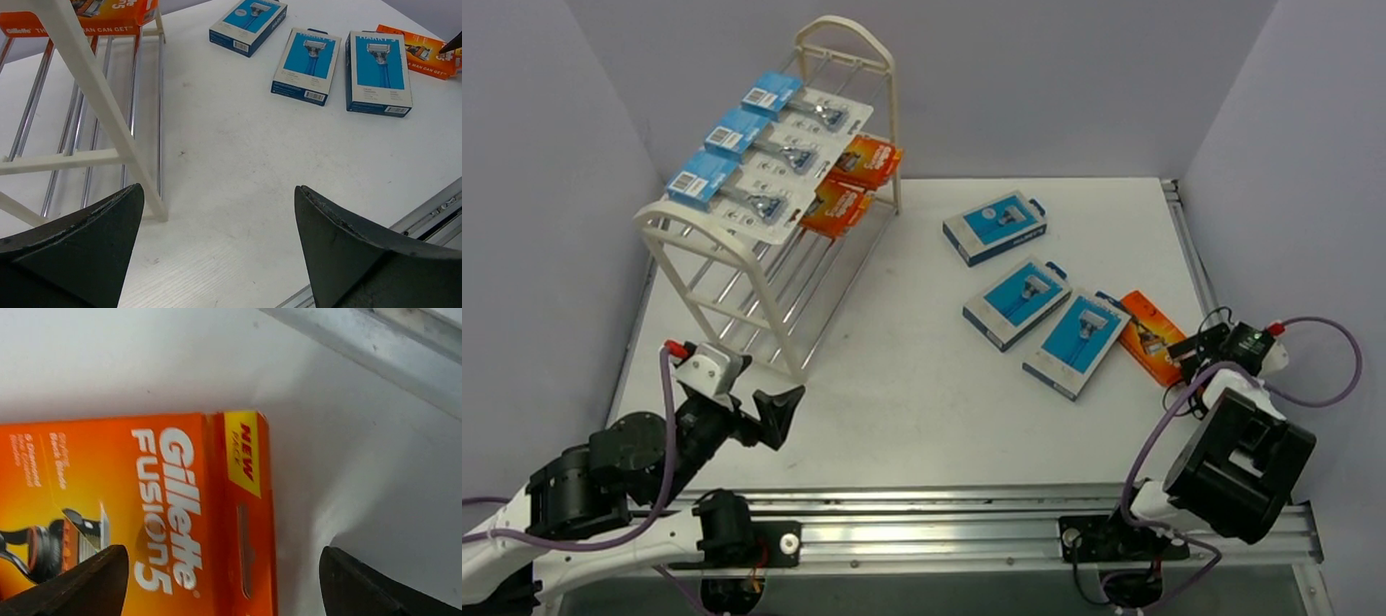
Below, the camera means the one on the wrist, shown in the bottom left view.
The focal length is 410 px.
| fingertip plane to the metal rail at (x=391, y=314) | 46 millimeters |
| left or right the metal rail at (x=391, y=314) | right |
